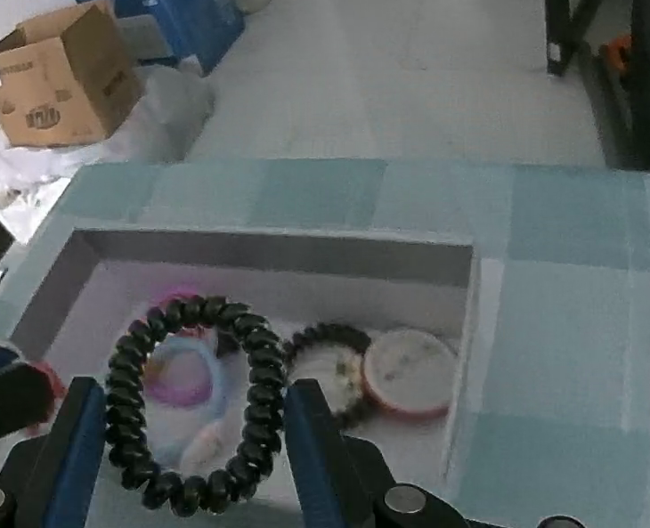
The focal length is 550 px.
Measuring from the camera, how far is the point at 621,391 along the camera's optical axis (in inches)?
7.62

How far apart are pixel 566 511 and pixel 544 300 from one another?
3.57 inches

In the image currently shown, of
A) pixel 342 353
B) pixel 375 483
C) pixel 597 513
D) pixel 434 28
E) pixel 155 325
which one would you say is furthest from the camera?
pixel 434 28

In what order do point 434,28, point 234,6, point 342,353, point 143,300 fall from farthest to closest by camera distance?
1. point 234,6
2. point 434,28
3. point 143,300
4. point 342,353

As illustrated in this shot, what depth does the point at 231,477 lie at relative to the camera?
0.369 feet

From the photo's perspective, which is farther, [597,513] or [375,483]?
[597,513]

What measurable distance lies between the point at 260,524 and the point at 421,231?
0.154 m

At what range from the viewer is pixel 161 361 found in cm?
23.4

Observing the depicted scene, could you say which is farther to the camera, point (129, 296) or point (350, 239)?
point (129, 296)

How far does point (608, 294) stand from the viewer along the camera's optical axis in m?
0.221

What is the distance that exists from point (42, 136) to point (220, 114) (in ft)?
1.230

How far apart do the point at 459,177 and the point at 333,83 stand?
0.866 m

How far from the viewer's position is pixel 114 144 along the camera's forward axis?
3.016ft

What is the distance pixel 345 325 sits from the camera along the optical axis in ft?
0.769

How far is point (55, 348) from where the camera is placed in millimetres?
229

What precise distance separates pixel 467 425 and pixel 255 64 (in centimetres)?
114.9

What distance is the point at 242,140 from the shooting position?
1.040 meters

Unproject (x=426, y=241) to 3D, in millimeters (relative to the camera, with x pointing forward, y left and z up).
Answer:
(185, -35, 7)

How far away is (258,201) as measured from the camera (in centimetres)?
30.9

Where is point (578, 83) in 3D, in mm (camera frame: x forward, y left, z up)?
(915, -490, 323)

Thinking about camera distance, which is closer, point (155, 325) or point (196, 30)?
point (155, 325)

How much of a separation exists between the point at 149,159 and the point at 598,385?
2.995 ft

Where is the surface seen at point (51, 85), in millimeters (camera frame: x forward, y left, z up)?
(842, 469, 318)
